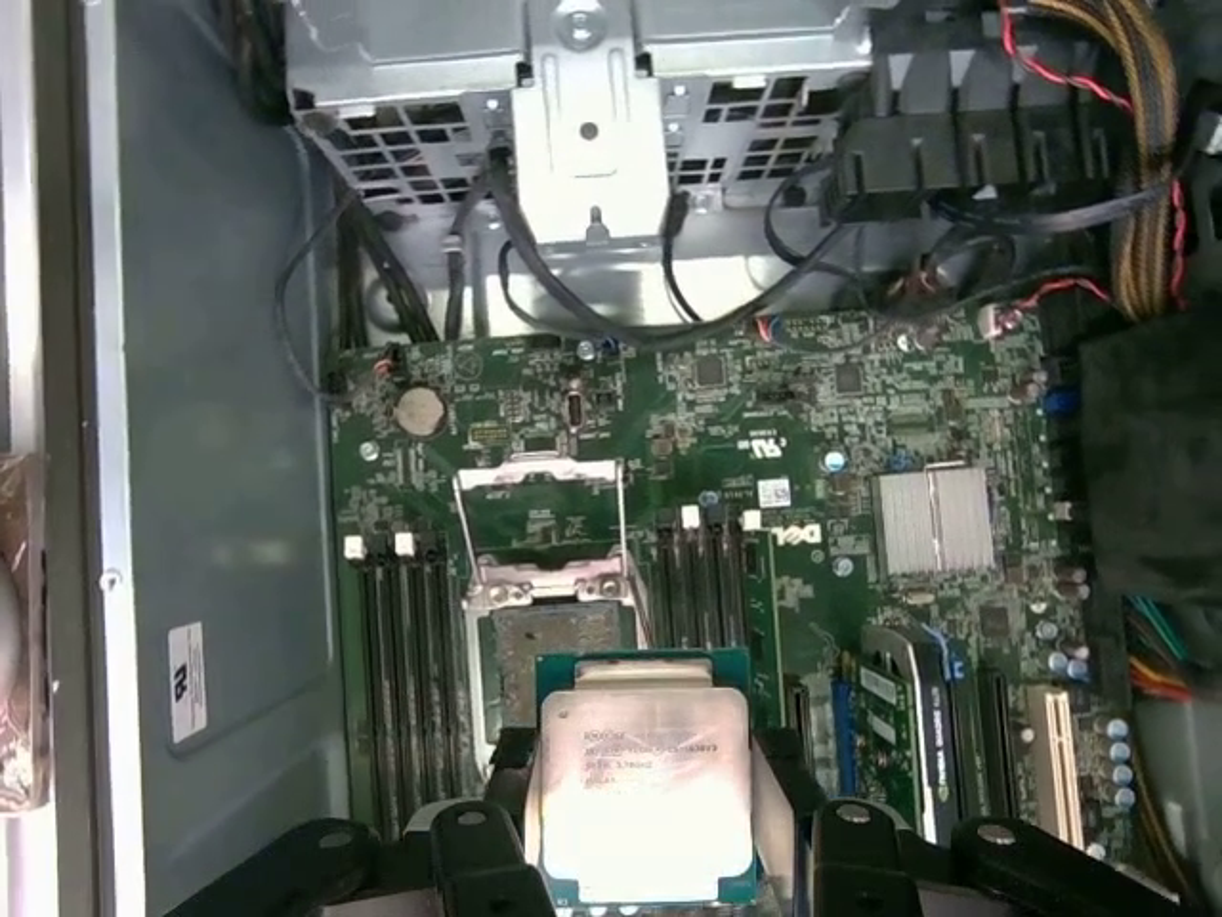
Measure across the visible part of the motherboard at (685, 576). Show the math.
True size ≈ 30.6 cm
Opposite edges: (340, 565), (1084, 590)
Size in the image = √((1084 − 340)² + (590 − 565)²) = 744 px
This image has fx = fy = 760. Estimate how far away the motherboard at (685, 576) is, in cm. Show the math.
Depth = focal length × true size / size in the image = 760 × 30.6 / 744 = 31.3 cm
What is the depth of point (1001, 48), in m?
0.247
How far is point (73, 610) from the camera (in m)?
0.168
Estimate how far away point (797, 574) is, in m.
0.315
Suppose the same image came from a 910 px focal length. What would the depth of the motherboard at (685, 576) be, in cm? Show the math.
Depth = focal length × true size / size in the image = 910 × 30.6 / 744 = 37.4 cm
